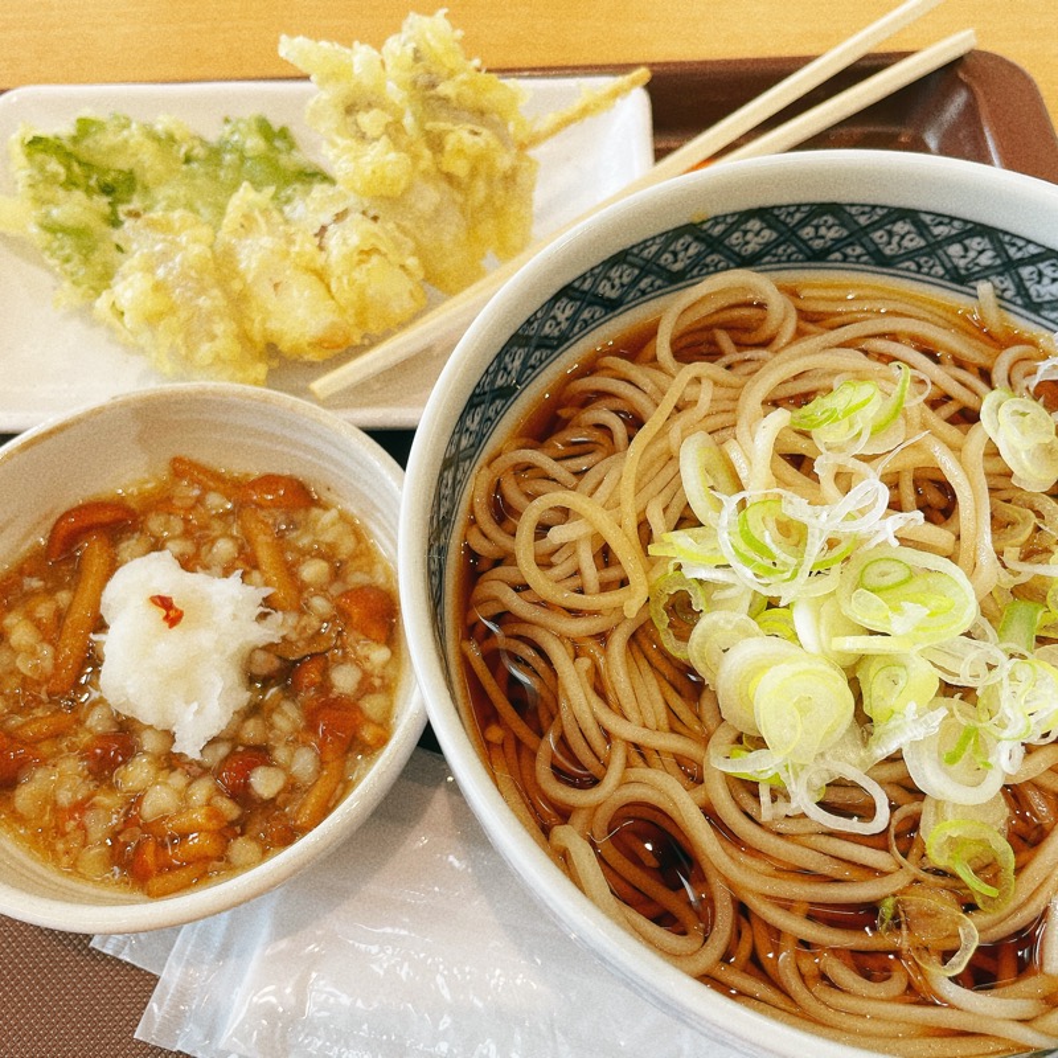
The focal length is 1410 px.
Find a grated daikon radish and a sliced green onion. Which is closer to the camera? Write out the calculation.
Grated daikon radish: at (179, 647), depth ≈ 32.8 cm
Sliced green onion: at (907, 594), depth ≈ 26.7 cm
Comparison: 26.7 < 32.8
Answer: sliced green onion
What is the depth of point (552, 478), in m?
0.304
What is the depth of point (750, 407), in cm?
29.9
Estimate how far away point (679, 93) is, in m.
0.421
